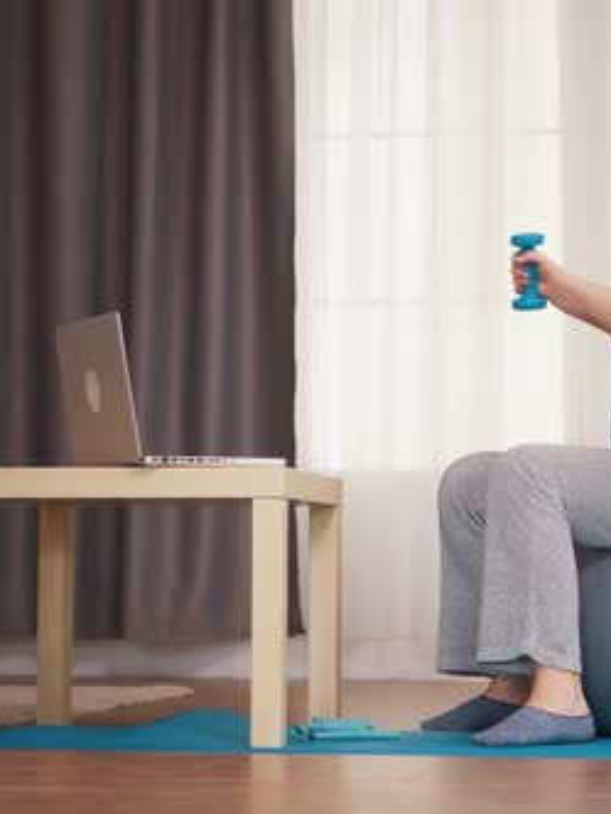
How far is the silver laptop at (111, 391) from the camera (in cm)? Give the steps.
Endpoints: (70, 459), (285, 459)
Real span ≈ 35.5 cm
Span in the image = 285 - 70 = 215 px
Focal length ≈ 2130 px
Distance from the camera = focal length × real span / span in the image = 2130 × 35.5 / 215 = 351.7 cm
